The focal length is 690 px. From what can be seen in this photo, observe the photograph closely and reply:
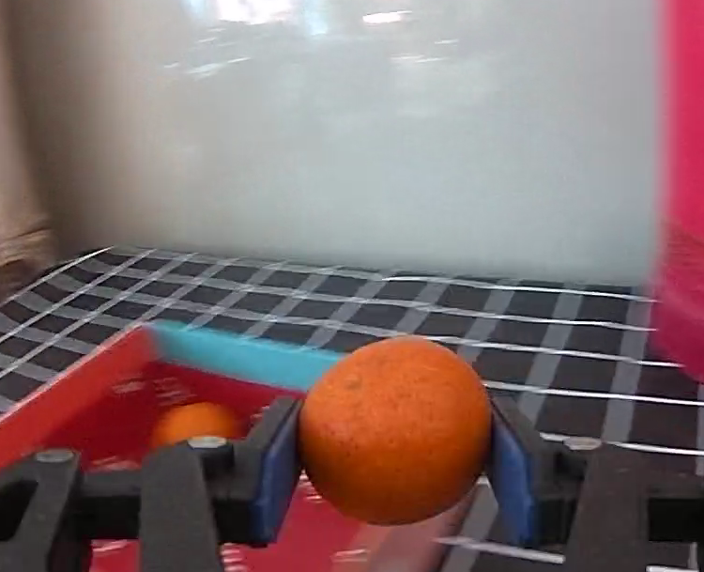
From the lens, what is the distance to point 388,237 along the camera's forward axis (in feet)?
1.770

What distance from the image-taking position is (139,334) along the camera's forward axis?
33.3cm

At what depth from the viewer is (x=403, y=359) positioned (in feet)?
0.410

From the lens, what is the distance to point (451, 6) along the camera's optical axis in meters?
0.452

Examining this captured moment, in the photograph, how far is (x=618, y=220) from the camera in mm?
456

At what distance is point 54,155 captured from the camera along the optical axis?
0.669 m

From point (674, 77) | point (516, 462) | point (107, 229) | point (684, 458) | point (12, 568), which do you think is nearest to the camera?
point (12, 568)

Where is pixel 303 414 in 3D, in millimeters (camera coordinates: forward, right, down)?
(123, -9, 23)

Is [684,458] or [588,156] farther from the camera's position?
[588,156]

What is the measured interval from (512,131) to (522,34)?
68 mm

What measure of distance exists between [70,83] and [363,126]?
318mm

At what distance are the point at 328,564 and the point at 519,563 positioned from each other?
73 mm

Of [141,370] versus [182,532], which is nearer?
[182,532]

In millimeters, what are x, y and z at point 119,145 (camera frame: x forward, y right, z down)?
(626, -221, -130)

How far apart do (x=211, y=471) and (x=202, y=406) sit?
9.10 inches

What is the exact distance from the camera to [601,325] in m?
0.404

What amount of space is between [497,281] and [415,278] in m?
0.059

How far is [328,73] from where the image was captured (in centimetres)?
51.1

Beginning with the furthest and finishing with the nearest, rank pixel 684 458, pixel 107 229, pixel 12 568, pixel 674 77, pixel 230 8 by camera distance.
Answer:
1. pixel 107 229
2. pixel 230 8
3. pixel 674 77
4. pixel 684 458
5. pixel 12 568

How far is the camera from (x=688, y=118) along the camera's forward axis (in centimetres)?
30.6

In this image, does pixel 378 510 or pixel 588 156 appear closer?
pixel 378 510

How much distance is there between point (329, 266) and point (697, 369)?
0.313m

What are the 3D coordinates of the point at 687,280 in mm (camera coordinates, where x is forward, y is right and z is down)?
(332, 173, -1)
